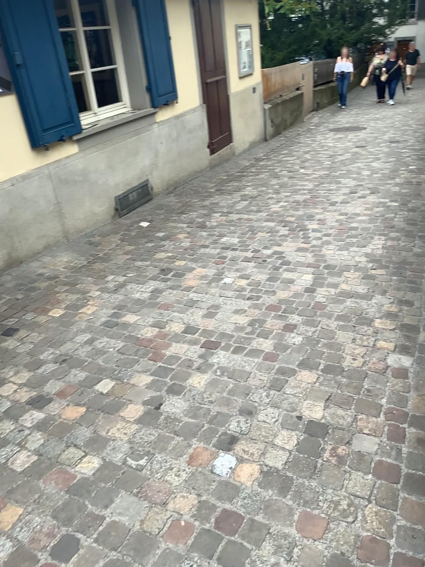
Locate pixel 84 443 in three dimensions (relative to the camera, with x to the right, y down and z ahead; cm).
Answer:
(-52, 68, 193)

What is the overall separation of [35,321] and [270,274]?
5.17 feet

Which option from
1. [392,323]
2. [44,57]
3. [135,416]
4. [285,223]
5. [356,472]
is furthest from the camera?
[285,223]

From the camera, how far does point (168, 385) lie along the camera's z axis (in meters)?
2.24

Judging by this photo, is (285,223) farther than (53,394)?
Yes

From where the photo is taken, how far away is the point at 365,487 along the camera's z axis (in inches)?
63.9

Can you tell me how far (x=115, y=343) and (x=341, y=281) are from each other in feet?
4.96

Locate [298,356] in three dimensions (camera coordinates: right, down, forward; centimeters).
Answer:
(44, 40, 236)

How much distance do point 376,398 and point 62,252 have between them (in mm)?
2878

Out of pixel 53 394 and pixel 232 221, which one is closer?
pixel 53 394

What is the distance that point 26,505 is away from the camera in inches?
65.3

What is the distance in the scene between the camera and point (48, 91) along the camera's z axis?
146 inches

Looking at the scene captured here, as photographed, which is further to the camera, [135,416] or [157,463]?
[135,416]

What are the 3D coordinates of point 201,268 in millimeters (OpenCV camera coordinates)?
(-75, -69, 3506)

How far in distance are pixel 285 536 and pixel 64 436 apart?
100 centimetres

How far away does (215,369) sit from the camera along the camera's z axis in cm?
232

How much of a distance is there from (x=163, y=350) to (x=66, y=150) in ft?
8.10

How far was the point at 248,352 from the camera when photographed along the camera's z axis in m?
2.43

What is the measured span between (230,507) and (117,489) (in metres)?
0.42

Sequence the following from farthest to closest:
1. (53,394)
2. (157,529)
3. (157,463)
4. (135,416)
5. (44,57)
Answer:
(44,57)
(53,394)
(135,416)
(157,463)
(157,529)

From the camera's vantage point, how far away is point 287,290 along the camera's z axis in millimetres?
3047

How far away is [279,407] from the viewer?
6.64 feet

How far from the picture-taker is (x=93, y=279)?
3457mm
